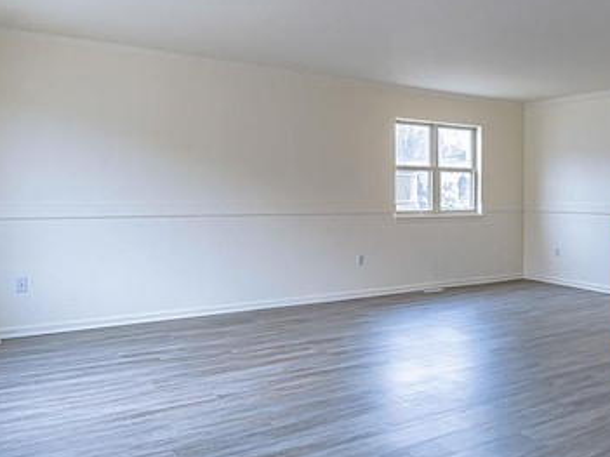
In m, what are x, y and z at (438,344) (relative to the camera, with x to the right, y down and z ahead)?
(0.99, 0.86, 4.32)

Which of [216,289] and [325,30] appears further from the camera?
[216,289]

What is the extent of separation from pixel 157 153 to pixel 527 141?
15.3ft

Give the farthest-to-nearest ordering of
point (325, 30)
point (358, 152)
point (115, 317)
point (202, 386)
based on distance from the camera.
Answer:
point (358, 152) > point (115, 317) > point (325, 30) > point (202, 386)

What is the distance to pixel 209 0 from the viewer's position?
382 centimetres

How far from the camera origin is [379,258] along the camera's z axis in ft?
21.3

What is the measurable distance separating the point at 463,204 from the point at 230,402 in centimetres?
472

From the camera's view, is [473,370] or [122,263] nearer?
[473,370]

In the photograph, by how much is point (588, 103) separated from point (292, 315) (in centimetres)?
422

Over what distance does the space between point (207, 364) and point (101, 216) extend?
1807 mm

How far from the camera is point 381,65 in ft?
17.9

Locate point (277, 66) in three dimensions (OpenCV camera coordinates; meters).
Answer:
(-0.25, -1.54, 5.69)

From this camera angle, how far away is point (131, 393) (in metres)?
3.48

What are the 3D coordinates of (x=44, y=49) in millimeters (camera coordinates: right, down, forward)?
(-1999, -1397, 4884)

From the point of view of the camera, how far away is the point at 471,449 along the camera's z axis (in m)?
2.53

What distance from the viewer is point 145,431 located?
292 centimetres

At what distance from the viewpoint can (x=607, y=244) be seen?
6.37 m

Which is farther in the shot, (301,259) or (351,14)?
(301,259)

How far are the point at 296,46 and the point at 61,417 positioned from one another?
10.4 ft

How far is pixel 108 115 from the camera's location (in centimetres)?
511

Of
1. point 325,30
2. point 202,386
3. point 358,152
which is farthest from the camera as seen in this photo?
point 358,152

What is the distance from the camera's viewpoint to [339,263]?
6250mm

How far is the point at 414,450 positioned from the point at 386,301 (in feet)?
11.8
